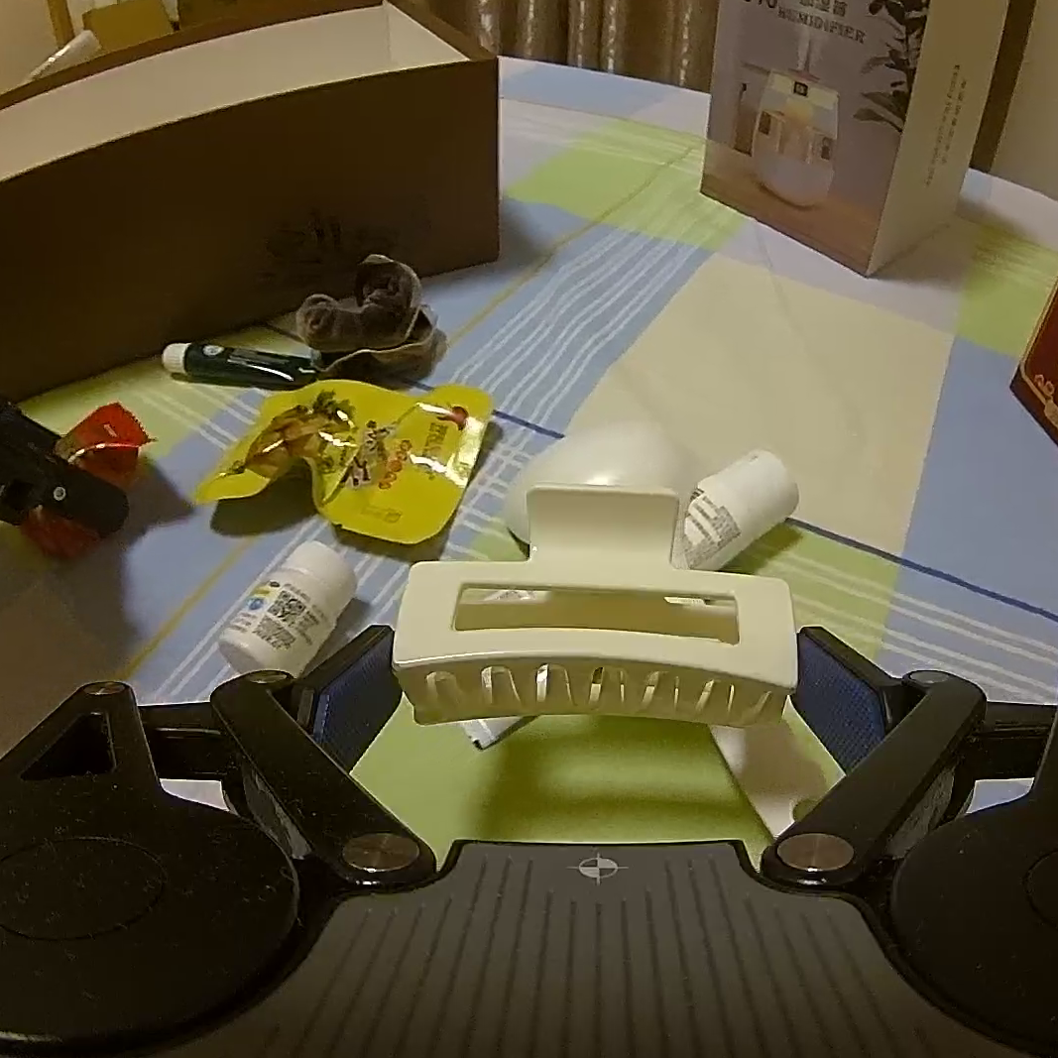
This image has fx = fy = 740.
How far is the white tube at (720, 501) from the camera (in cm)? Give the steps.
Real span ~ 2.8 cm
Endpoints: (703, 478), (752, 543)
Span in pixels = sqrt((752 - 703)**2 + (543 - 478)**2) = 81 px
Distance = focal length * real span / span in pixels = 740 * 2.8 / 81 = 25.6 cm
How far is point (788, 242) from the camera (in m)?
0.43
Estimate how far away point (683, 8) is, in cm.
133.5
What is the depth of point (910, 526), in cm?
27.9
